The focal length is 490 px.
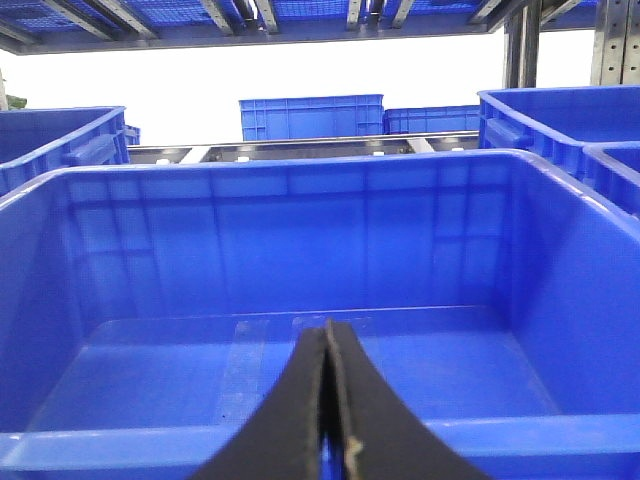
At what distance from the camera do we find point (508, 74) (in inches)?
73.42

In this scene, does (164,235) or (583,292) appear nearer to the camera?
(583,292)

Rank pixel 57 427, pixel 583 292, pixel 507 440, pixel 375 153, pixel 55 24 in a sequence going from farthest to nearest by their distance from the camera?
1. pixel 55 24
2. pixel 375 153
3. pixel 57 427
4. pixel 583 292
5. pixel 507 440

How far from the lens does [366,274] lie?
480mm

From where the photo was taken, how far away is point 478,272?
1.574 ft

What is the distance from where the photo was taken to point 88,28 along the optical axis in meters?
1.789

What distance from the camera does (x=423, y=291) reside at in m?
0.488

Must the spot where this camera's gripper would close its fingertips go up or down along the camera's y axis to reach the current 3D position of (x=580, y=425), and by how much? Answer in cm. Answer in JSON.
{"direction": "down", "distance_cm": 2.9}

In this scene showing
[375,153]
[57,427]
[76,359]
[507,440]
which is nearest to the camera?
[507,440]

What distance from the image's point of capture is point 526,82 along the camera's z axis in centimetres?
182.7

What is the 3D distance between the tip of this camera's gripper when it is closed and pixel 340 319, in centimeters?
37.4

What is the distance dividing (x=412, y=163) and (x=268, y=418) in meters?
0.381

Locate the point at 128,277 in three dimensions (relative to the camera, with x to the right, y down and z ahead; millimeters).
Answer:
(-184, 48, 482)

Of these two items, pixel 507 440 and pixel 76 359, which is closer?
pixel 507 440

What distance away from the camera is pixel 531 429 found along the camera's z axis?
15.5 cm

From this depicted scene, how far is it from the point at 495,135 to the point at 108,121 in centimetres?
52.0

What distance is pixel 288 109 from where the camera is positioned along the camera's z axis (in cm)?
147.8

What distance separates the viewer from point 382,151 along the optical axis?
112.0 centimetres

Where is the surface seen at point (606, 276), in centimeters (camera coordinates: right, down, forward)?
(17.7, 2.9, 30.3)

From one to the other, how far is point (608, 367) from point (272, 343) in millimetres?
271

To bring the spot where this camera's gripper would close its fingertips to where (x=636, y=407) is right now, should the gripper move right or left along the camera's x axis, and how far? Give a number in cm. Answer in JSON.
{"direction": "right", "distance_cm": 17.6}

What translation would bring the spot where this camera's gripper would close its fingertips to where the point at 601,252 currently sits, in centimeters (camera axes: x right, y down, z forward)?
(17.4, -1.7, 19.2)

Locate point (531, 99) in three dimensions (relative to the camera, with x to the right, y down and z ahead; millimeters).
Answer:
(321, -193, 743)

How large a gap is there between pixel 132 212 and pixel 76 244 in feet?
0.194

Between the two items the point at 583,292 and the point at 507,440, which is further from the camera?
the point at 583,292

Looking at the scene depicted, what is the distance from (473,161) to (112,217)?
0.331 metres

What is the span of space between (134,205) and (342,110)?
110.6cm
